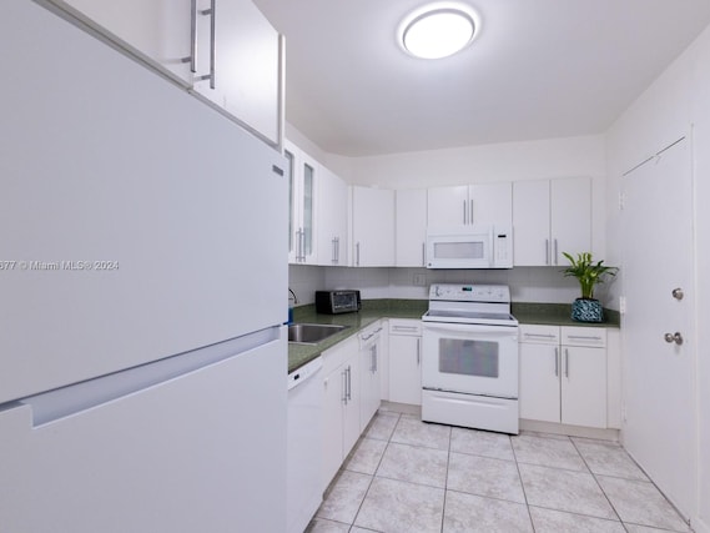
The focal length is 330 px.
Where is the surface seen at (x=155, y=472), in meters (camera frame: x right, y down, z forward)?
(-0.37, 0.38, 0.61)

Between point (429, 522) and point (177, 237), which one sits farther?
point (429, 522)

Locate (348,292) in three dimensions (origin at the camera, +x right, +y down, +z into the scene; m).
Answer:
(-0.05, 0.24, 3.02)

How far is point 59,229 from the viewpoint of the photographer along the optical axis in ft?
1.53

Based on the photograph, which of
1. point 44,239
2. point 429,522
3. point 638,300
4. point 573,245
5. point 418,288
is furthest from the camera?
point 418,288

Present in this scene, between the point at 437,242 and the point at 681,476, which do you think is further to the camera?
the point at 437,242

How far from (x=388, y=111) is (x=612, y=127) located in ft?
5.94

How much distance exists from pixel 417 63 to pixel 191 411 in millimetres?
1946

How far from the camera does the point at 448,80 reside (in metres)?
1.98

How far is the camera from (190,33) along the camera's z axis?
720mm

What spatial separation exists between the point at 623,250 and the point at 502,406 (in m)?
1.44

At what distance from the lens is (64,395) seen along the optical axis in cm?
49

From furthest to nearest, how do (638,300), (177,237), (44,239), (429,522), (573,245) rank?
(573,245)
(638,300)
(429,522)
(177,237)
(44,239)

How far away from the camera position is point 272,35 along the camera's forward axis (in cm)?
106

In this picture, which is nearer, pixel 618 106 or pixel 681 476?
pixel 681 476

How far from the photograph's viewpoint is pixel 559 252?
268 cm

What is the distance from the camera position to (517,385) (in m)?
2.47

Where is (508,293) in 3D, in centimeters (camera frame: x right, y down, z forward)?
(136, 24, 288)

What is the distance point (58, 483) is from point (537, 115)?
3030 millimetres

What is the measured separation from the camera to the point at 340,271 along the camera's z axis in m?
3.42

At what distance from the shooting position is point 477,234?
9.16 feet

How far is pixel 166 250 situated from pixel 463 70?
1.93 m

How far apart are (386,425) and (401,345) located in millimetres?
649
